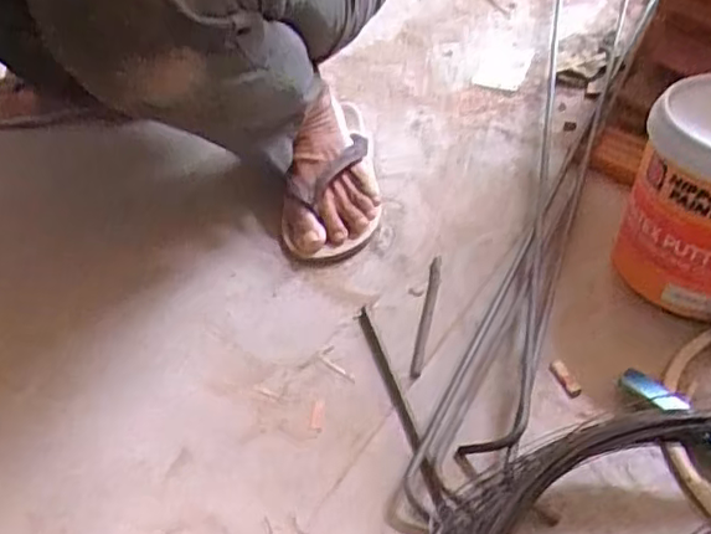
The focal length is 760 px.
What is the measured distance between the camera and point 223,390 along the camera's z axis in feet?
2.077

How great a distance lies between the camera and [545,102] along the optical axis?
90.8 cm

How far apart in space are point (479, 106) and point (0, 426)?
620mm

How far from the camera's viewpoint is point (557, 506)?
562 mm

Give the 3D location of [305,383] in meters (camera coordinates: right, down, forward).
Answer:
(-0.041, 0.097, 0.634)

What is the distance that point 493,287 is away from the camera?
0.717 metres

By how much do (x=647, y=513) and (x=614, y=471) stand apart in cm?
3.6

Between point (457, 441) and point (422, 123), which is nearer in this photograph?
point (457, 441)

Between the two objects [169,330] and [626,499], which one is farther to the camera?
[169,330]

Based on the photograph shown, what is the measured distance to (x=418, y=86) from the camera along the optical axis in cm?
92.7

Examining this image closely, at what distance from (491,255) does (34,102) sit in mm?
523

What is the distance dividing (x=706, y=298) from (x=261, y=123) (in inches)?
15.96

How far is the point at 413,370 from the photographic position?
2.115 ft

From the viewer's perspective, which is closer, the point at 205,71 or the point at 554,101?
the point at 205,71

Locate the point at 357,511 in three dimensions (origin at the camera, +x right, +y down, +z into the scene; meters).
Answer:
(0.002, 0.178, 0.558)

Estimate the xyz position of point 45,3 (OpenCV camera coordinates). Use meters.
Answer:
(-0.243, -0.207, 0.588)

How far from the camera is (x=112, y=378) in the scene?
0.643 meters

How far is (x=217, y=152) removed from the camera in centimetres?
77.8

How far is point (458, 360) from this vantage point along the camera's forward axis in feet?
2.139

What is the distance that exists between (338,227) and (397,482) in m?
0.259

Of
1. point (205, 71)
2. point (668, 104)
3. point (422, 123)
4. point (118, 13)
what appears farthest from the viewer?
point (422, 123)

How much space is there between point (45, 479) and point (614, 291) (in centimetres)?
51.6

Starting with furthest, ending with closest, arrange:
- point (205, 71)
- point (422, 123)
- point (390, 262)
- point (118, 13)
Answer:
point (422, 123), point (390, 262), point (118, 13), point (205, 71)
